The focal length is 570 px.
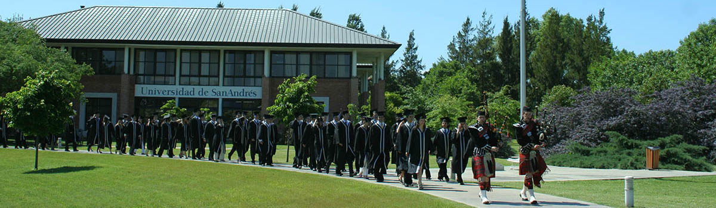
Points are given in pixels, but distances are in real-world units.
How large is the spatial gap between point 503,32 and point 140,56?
125 feet

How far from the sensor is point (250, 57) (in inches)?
1516

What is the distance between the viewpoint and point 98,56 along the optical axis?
124 ft

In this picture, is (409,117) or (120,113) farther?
(120,113)

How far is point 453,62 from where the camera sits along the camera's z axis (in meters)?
70.5

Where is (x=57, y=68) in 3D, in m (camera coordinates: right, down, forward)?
(-15.09, -1.80, 28.62)

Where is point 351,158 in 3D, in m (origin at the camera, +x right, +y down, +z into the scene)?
(-0.18, 1.47, 15.25)

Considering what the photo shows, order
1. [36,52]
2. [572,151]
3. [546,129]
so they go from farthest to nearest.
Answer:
[36,52] → [572,151] → [546,129]

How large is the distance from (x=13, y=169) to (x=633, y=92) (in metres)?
24.7

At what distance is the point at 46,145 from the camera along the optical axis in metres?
24.7

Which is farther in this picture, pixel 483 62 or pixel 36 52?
pixel 483 62

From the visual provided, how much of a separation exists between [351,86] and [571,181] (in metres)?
23.3

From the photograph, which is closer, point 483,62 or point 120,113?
point 120,113

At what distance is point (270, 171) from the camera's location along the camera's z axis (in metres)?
15.6

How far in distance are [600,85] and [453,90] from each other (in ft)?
48.2

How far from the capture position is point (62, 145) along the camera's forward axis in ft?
93.0

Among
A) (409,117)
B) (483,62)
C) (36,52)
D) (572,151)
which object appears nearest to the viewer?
(409,117)

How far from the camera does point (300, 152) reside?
1750 cm

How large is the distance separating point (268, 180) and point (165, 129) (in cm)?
936

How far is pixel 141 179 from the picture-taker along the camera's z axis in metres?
13.0

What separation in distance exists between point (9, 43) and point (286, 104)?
16.1m

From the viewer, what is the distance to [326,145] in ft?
54.1

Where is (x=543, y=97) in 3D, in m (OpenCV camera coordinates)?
(17.35, -0.61, 53.19)
